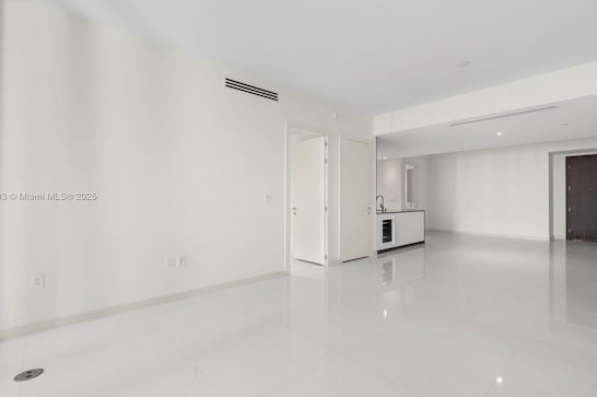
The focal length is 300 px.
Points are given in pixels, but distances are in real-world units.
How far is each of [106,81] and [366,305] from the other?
3659 millimetres

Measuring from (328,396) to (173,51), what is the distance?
3.80 metres

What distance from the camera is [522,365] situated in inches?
83.3

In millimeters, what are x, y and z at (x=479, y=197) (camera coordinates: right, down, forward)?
(5878, -38, 9587)

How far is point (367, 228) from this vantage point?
6.09 meters

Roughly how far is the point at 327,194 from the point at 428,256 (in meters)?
2.62

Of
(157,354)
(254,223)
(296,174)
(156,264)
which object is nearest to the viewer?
(157,354)

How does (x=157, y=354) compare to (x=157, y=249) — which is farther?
(x=157, y=249)

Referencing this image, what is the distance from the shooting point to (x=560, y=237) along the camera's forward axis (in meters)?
8.29

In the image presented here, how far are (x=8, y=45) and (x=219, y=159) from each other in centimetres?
212

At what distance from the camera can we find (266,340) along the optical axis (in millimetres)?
2572

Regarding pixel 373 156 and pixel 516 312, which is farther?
pixel 373 156

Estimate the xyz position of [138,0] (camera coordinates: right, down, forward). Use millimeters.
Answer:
(-1417, -1758, 2697)

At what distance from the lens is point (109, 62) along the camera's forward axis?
3.15 meters

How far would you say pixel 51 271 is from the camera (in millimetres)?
2848

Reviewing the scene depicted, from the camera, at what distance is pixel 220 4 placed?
8.91 ft

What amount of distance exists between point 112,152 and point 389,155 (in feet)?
25.5

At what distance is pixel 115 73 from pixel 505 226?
10305 millimetres

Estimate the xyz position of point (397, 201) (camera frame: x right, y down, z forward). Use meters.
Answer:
(3.37, 0.11, 10.10)

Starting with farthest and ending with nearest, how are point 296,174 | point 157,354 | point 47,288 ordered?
1. point 296,174
2. point 47,288
3. point 157,354

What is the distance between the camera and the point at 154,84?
11.3 feet

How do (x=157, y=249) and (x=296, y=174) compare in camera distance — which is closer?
(x=157, y=249)

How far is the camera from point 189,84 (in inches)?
146
